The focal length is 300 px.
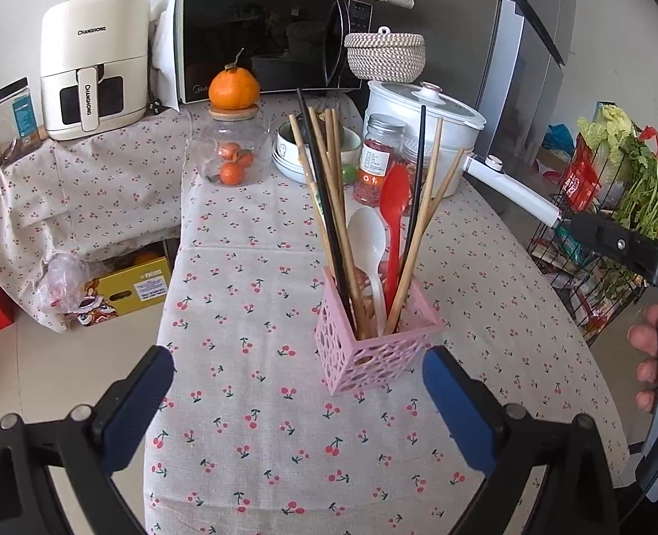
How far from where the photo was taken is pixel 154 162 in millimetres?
497

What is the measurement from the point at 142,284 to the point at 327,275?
0.53m

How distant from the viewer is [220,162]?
17.27 inches

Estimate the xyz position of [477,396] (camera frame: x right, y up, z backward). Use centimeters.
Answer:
(4.7, -4.0, -7.8)

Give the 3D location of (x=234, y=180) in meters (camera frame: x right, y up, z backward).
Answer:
(-0.152, 0.143, -0.455)

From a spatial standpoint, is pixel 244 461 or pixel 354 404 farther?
pixel 354 404

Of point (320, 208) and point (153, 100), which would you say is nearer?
point (320, 208)

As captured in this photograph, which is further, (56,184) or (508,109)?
(508,109)

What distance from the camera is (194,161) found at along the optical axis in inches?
18.87

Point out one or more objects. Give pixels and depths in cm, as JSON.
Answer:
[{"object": "white plastic spoon", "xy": [366, 241], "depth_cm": 22.7}, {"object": "cream air fryer", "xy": [95, 61], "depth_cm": 29.3}, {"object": "red plastic spoon", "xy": [394, 201], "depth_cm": 21.7}, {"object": "cherry-print tablecloth", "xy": [261, 444], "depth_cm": 21.1}, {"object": "black chopstick", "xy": [321, 192], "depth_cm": 18.4}, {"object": "pink perforated plastic utensil holder", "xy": [375, 347], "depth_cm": 20.4}]

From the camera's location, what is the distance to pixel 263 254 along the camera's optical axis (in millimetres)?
366

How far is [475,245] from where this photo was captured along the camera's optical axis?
18.24 inches

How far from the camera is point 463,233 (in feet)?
1.58

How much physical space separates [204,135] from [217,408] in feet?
1.31

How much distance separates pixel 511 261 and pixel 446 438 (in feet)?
1.12

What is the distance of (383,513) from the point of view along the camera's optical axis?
7.04 inches

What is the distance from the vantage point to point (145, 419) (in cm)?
7.4

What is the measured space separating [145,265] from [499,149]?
3.059ft
